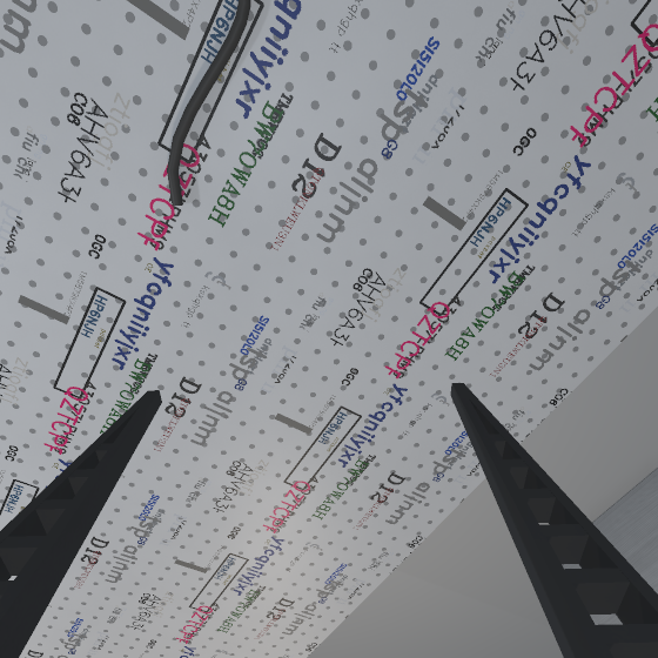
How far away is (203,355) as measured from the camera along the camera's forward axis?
26.1cm

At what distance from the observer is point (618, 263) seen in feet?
0.825

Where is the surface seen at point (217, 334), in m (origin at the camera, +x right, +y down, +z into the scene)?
(-0.067, 0.003, 0.255)

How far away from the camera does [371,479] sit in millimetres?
314

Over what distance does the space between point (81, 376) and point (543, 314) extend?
29.0 cm

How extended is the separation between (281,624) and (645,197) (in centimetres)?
43.3

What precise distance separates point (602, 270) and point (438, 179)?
0.387ft

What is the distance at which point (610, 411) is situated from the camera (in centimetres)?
130.1

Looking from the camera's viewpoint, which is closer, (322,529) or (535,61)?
(535,61)

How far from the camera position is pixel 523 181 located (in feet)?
0.746

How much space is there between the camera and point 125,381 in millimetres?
265

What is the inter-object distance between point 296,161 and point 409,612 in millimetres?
1936

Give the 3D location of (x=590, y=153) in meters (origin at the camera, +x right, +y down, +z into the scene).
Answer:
(0.138, -0.093, 0.223)

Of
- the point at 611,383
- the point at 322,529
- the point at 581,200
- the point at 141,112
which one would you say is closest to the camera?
the point at 141,112

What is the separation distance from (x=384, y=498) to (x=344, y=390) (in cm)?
10.5

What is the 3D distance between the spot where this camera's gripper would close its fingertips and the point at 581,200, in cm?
19.6

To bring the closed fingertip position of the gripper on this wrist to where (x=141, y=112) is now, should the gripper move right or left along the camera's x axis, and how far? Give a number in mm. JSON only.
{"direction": "left", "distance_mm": 82}

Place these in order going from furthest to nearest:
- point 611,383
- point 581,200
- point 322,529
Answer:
point 611,383 > point 322,529 > point 581,200

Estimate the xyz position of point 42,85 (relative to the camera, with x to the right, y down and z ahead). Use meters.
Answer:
(-0.132, -0.113, 0.195)

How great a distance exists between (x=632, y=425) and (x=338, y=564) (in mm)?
1368

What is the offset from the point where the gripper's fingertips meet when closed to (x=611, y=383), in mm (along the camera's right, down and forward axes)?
(849, 141, 1109)

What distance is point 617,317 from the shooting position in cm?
26.7

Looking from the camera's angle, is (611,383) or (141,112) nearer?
(141,112)

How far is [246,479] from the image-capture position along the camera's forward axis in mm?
307

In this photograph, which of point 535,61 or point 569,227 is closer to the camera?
point 535,61

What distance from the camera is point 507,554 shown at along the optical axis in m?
1.563

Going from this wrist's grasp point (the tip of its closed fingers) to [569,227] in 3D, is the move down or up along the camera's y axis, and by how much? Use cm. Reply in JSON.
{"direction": "up", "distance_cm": 8.0}
